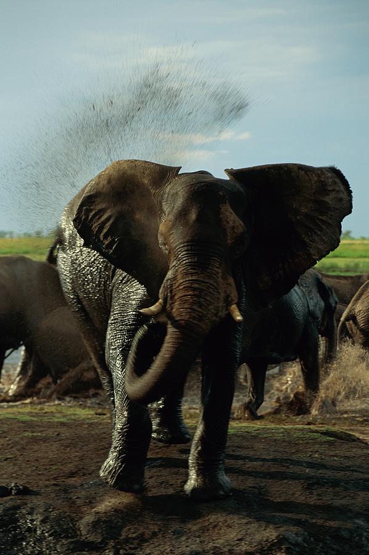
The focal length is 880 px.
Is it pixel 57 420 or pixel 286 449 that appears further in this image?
pixel 57 420

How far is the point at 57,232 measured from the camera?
8.03m

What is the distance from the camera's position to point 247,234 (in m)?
5.09

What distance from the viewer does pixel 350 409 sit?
36.8ft

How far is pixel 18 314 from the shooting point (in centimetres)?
1375

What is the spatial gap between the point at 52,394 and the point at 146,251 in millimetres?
7505

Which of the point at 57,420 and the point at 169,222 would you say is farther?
the point at 57,420

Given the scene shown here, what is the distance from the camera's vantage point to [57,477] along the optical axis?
6.02m

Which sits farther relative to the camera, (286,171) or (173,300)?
(286,171)

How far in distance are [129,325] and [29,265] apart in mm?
9198

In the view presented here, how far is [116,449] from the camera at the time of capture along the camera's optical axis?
5445mm

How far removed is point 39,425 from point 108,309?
1.97 m

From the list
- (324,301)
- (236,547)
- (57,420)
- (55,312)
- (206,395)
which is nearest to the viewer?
(236,547)

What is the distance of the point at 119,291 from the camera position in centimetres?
573

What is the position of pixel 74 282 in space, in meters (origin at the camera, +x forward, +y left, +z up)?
(7.28, 0.91, -0.04)

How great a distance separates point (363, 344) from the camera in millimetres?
15500

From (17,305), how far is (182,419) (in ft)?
23.0

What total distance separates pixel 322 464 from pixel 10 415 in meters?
3.57

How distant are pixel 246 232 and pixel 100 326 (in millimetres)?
2447

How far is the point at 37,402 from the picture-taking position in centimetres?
1184

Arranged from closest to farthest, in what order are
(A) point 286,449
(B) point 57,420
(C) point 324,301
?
1. (A) point 286,449
2. (B) point 57,420
3. (C) point 324,301

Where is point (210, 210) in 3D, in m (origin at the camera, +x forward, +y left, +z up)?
(4.73, -0.14, 0.36)

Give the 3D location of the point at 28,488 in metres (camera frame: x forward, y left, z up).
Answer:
(5.52, 0.98, -1.33)
